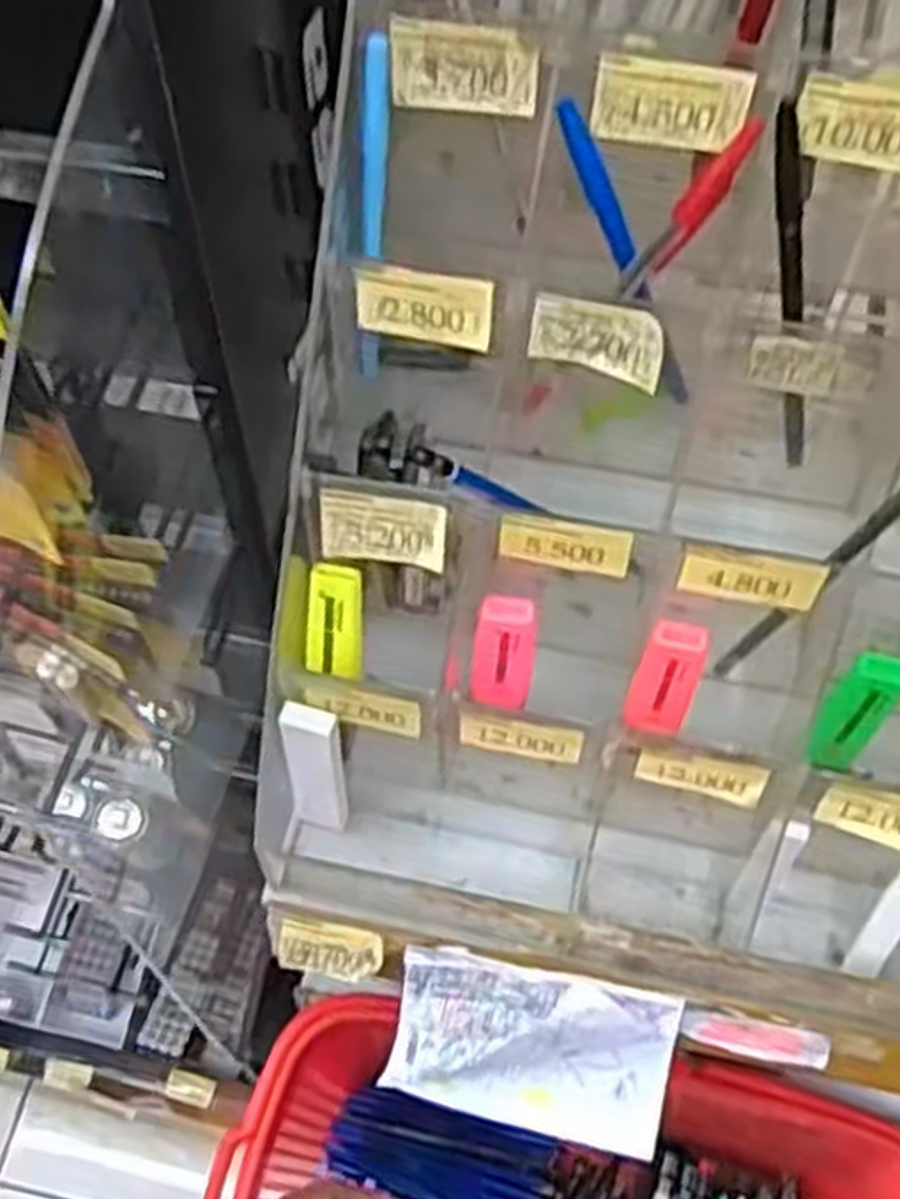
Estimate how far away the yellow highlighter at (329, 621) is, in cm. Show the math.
Opposite edges: (336, 564), (333, 677)
Physical size ~ 5.0 cm
Size in pixels = sqrt((336 - 333)**2 + (677 - 564)**2) = 113 px
Focal length ~ 1200 px
Distance from the camera = focal length * physical size / size in pixels = 1200 * 5.0 / 113 = 53.1 cm
